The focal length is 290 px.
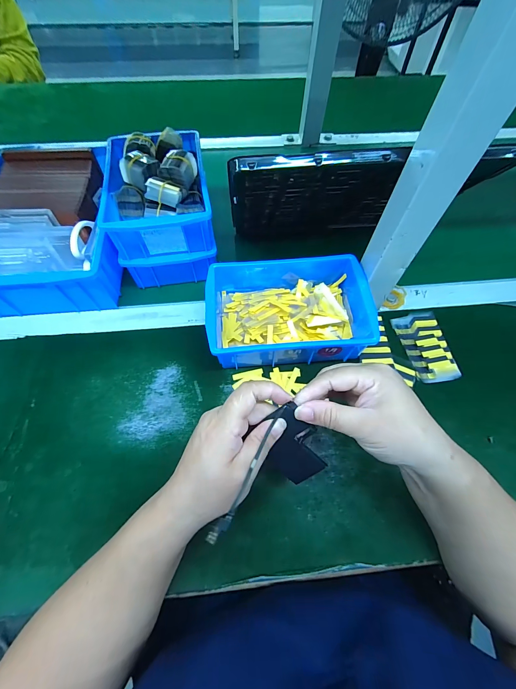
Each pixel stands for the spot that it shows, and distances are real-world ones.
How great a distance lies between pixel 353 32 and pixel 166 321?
3.658 ft

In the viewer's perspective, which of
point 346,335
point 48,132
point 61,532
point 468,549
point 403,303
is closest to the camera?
point 468,549

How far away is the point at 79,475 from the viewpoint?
1.043ft

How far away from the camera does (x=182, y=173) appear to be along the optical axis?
0.37 m

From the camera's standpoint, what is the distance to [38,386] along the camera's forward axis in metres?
0.36

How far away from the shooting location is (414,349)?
388mm

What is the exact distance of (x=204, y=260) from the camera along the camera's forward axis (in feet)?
1.35

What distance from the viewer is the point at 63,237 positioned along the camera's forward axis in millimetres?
409

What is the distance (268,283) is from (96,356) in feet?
0.84

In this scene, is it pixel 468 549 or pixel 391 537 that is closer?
pixel 468 549

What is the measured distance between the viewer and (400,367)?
0.39 m

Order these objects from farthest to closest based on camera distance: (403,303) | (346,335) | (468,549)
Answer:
(403,303) → (346,335) → (468,549)

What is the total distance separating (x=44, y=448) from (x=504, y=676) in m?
0.43

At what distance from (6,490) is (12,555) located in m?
0.06

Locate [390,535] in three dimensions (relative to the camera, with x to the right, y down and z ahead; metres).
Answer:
(0.136, 0.196, 0.296)

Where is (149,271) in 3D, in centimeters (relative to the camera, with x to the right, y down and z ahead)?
(-15.5, -10.4, 41.3)

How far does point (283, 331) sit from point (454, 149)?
23.9 centimetres

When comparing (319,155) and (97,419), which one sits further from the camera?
(97,419)

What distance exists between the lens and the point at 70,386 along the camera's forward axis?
366 mm

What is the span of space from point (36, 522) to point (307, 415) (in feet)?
0.99

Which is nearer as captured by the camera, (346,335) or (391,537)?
(391,537)

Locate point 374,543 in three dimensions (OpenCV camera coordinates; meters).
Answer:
(0.118, 0.202, 0.294)

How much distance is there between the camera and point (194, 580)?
0.28 meters
